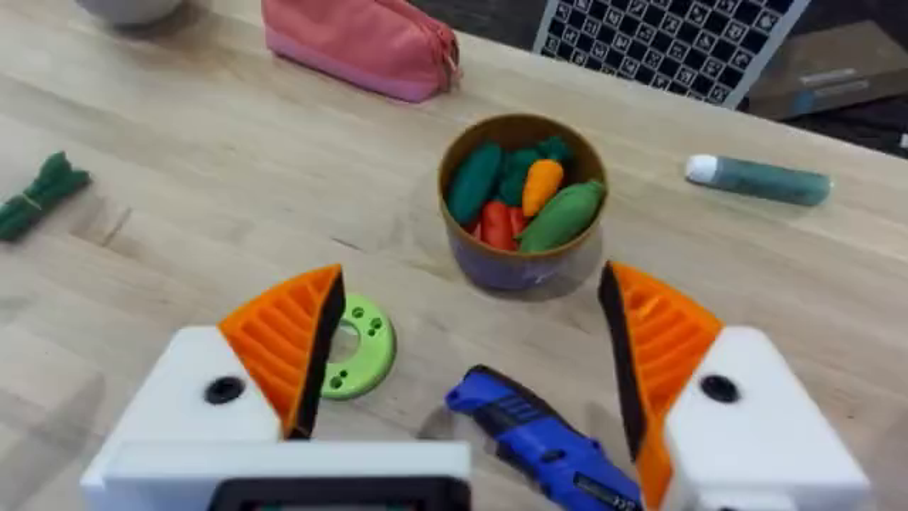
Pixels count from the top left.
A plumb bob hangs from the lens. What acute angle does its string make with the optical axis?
Approx. 27 degrees

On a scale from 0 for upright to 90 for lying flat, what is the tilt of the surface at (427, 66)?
Approx. 11 degrees

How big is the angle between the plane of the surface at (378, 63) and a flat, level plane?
Approx. 70 degrees

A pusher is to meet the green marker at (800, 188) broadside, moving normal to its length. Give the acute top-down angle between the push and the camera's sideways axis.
Approx. 77 degrees

